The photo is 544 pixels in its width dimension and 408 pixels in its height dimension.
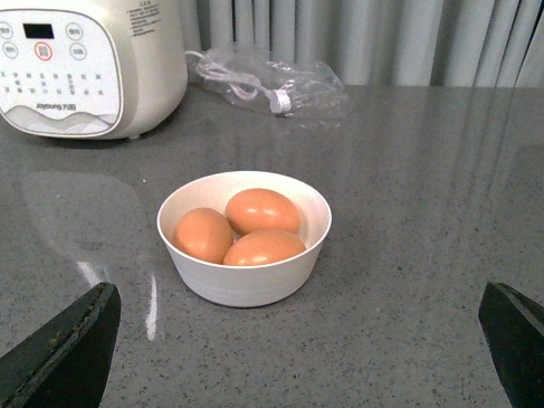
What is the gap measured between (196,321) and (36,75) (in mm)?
326

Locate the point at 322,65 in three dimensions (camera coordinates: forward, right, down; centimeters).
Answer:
(62.7, 7.1, -19.6)

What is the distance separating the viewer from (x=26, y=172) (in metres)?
0.452

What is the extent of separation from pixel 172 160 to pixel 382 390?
12.84 inches

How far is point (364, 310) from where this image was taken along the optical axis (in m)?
0.295

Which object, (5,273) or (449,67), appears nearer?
(5,273)

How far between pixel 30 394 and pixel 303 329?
22.7cm

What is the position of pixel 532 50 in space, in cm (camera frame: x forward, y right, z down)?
(68.6, 39.8, -23.5)

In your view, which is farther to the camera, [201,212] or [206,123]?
[206,123]

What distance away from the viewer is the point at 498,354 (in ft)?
0.317

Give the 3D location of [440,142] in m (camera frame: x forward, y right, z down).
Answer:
(0.528, 0.198, -0.072)

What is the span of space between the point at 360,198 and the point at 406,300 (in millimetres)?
133

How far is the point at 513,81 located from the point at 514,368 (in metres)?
0.737

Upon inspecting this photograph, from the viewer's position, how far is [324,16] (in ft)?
2.227

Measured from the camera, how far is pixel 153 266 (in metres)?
0.330

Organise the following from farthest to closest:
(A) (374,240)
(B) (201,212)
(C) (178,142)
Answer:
1. (C) (178,142)
2. (A) (374,240)
3. (B) (201,212)

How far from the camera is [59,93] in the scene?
452 millimetres

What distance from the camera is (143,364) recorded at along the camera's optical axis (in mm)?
256

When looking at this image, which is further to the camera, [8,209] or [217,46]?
[217,46]

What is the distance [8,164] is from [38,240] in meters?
0.167

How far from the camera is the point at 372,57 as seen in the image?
716 mm

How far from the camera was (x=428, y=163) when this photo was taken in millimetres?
478

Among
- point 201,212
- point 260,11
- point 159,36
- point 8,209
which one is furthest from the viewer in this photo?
point 260,11
